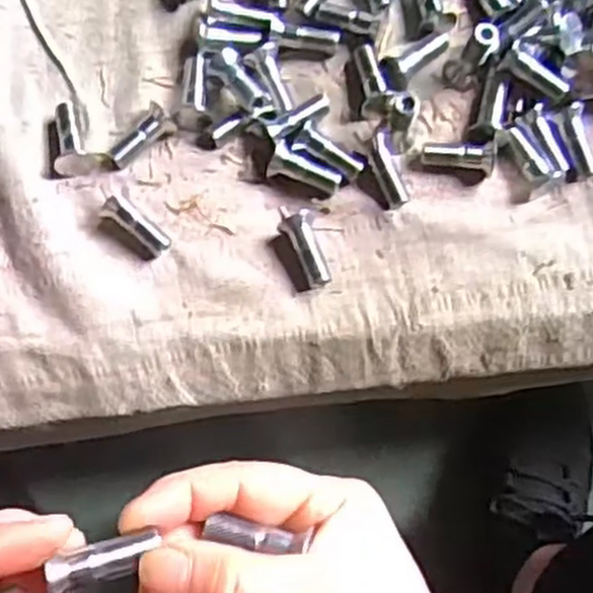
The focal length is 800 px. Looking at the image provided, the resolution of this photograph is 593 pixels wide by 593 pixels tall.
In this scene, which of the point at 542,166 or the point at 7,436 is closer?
the point at 542,166

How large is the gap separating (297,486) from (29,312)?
0.185 m

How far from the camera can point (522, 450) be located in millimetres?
660

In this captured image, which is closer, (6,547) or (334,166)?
(6,547)

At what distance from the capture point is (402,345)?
0.393 meters

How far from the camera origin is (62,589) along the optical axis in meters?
0.225

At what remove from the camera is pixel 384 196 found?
1.294ft

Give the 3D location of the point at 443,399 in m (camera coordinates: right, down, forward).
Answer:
(0.118, 0.083, 0.653)

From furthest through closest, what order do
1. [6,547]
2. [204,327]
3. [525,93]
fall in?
[525,93] > [204,327] > [6,547]

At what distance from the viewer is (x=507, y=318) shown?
0.393 meters

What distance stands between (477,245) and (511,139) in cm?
5.7

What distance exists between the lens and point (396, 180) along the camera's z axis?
0.396 m

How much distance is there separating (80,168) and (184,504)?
0.689 ft

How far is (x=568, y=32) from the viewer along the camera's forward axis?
15.93 inches

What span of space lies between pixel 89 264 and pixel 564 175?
236mm

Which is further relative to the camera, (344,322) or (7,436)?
(7,436)

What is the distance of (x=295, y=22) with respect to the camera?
0.420 metres

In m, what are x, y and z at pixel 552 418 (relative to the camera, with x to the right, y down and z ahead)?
(0.208, 0.099, 0.660)

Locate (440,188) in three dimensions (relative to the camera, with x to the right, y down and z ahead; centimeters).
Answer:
(7.1, -5.4, 40.4)

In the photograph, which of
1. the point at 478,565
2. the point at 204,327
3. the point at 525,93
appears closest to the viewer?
the point at 204,327

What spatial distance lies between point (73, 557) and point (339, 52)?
0.946 ft

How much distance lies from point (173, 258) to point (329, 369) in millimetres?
94

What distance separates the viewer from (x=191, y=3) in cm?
42.6
